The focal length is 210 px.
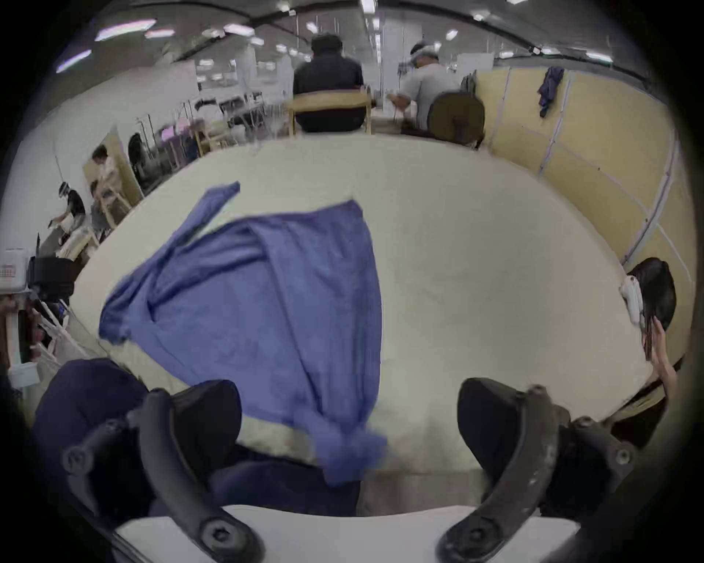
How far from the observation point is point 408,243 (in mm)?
310

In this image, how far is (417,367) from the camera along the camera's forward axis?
19.5cm

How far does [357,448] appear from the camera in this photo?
145 mm

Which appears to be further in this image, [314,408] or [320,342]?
[320,342]

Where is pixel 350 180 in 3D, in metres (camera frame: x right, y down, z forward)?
(-0.004, -0.239, 0.456)

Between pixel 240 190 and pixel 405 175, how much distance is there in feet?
1.415

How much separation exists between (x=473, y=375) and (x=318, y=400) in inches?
6.43

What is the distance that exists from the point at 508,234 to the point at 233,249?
514 mm

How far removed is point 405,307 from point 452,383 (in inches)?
4.02

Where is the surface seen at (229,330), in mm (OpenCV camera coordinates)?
(-149, 59, 221)

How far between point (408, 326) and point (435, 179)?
0.439 m

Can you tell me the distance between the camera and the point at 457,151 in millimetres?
730

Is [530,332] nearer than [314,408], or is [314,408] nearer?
[314,408]

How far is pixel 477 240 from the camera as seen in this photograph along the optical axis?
1.046ft

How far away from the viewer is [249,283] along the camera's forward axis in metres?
0.261

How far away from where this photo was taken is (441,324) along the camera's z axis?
22.4 centimetres

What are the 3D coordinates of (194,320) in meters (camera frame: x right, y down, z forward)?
(-0.212, 0.052, 0.224)

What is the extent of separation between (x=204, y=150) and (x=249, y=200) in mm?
3383

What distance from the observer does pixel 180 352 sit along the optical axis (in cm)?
19.8

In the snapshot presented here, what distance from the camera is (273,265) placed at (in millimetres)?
275

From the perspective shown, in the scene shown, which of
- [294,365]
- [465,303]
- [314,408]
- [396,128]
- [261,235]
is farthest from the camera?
[396,128]

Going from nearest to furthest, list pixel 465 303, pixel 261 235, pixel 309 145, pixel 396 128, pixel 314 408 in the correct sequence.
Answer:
pixel 314 408, pixel 465 303, pixel 261 235, pixel 309 145, pixel 396 128

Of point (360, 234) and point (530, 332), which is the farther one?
point (360, 234)
